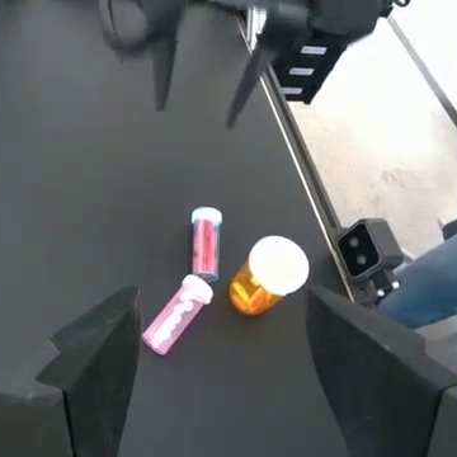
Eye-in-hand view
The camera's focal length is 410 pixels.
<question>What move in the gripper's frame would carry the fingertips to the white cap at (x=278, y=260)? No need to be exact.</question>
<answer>right 6 centimeters / down 7 centimeters / forward 18 centimeters</answer>
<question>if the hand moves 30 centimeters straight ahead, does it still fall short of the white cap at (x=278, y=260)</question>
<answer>no</answer>
